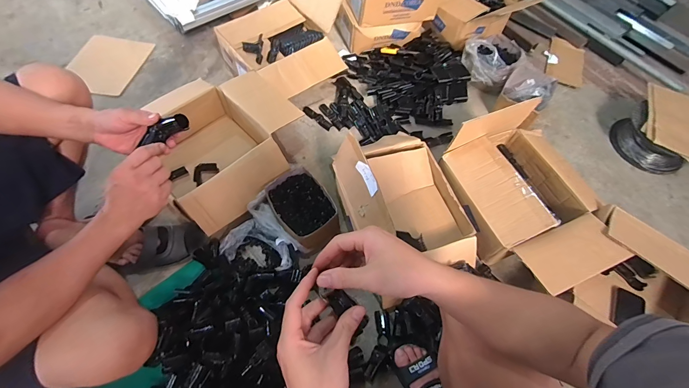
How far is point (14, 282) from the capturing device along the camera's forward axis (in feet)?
1.462

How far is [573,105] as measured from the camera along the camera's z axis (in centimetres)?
122.7

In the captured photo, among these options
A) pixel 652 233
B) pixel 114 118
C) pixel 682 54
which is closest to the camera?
pixel 114 118

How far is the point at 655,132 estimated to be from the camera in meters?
1.033

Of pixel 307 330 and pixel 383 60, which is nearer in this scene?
pixel 307 330

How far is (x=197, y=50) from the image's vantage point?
128.1 cm

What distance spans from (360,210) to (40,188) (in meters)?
0.691

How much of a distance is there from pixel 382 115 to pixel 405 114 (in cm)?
10.4

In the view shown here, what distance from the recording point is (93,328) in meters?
0.498

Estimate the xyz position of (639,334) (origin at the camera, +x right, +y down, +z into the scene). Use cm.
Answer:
(29.3, 13.9, 32.2)

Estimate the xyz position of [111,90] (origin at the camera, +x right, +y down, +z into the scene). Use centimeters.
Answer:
(-82.8, -36.9, 115.6)

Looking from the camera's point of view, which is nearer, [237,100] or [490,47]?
[237,100]

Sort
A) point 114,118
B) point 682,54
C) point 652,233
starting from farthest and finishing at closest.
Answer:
1. point 682,54
2. point 652,233
3. point 114,118

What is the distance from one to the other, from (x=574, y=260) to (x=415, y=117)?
0.640m

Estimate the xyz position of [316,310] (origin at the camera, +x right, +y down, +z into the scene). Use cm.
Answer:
(-3.4, 14.2, 39.6)

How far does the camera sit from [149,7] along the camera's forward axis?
1354 mm

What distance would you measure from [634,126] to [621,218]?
0.449 m

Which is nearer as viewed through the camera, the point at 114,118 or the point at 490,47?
the point at 114,118

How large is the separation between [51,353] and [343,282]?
465mm

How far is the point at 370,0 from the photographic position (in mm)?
1116

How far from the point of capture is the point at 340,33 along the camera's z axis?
136.1cm

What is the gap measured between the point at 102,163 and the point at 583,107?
1.688 metres

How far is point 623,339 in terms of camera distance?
0.330 m
